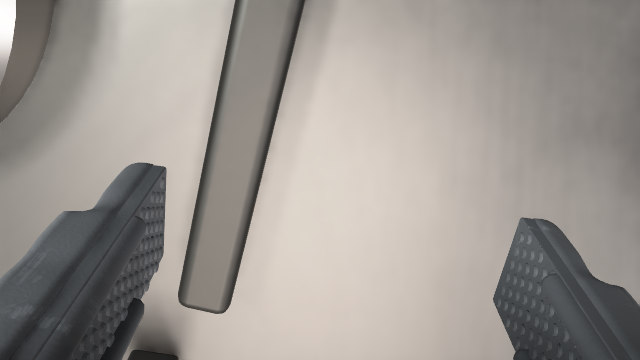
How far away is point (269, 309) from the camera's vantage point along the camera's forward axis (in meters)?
0.39

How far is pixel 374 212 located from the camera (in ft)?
1.18

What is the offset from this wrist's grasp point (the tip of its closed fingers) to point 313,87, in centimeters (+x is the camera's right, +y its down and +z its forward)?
(-0.9, -7.0, 17.4)

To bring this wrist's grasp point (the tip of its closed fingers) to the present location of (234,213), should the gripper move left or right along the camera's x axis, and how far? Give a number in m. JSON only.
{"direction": "left", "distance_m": 0.056}

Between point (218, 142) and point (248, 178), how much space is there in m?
0.03

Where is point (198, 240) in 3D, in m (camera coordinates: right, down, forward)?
(-0.074, 0.037, 0.336)

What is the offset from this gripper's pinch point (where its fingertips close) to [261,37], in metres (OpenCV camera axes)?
(-0.035, -0.089, 0.132)

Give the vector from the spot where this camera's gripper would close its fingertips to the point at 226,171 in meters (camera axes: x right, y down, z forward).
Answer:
(-0.059, -0.020, 0.164)

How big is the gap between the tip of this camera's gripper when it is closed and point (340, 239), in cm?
21.8

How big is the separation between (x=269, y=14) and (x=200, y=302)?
0.611 ft

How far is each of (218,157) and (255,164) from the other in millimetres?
21

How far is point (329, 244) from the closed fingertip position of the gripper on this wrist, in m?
0.22

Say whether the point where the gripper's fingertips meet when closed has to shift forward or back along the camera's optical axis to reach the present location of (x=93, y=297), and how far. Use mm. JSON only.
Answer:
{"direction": "back", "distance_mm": 58}

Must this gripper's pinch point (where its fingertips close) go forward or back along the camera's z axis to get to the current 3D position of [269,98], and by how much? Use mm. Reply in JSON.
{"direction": "forward", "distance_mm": 146}

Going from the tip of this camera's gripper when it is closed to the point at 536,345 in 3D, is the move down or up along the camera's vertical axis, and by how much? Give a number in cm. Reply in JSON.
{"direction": "down", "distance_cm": 2.3}

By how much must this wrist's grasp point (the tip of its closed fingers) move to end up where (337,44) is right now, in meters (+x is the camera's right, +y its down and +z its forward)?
(0.005, -0.093, 0.163)

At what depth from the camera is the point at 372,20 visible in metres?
0.31

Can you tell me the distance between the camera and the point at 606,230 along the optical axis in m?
0.36

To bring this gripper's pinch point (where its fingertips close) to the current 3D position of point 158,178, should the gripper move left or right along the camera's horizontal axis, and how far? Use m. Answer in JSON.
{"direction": "left", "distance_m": 0.045}

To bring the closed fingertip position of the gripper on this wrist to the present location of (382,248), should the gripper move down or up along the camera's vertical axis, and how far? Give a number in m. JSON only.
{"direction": "down", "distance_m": 0.031}
